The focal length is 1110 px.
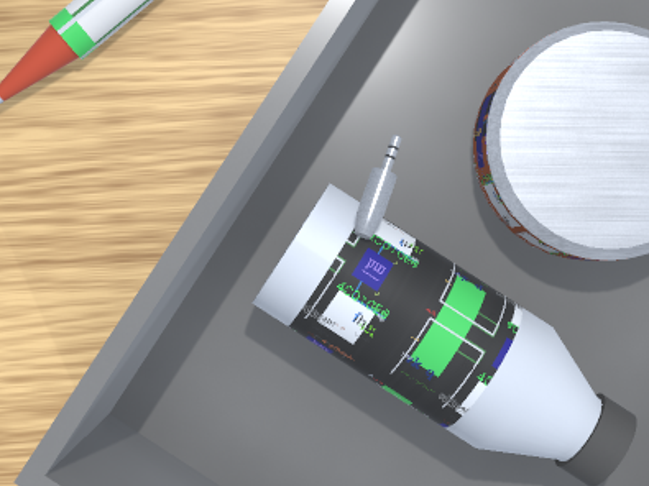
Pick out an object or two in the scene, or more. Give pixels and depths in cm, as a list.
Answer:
- bottle (442, 342): 37.2 cm
- marker (97, 13): 40.3 cm
- can (600, 143): 39.1 cm

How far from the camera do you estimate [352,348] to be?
37.9 cm

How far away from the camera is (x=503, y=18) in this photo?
16.74 inches

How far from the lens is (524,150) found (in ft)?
1.28

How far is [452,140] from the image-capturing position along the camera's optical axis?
0.42 metres

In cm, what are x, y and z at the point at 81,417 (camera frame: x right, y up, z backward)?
(-6.6, -4.7, -30.0)

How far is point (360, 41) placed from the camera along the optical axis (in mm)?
423

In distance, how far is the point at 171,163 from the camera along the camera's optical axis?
42.2cm

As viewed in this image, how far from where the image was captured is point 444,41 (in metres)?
0.42

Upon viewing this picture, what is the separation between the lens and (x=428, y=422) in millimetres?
422
